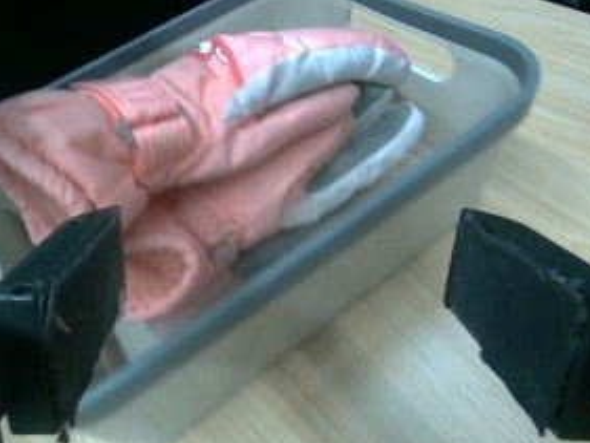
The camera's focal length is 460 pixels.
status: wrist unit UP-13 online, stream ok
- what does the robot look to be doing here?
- The open gripper is positioned over a bin of gloves, likely to pick one up or having just put them in.
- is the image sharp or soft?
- It's soft and a bit blurry overall, with low detail.
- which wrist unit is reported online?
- The wrist unit reported online is UP-13.
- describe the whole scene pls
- A pair of pink gloves with white and grey parts sits in a translucent bin with a grey rim. The bin is on a light wood-grain surface, and two dark gripper jaws show at the left and right edges.
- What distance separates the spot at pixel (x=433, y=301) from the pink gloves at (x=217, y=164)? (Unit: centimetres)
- distance from the spot at pixel (x=433, y=301) to the pink gloves at (x=217, y=164) is roughly 13.5 centimetres
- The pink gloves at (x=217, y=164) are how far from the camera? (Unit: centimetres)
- The distance between the camera and the pink gloves at (x=217, y=164) comes out to 17.9 centimetres.
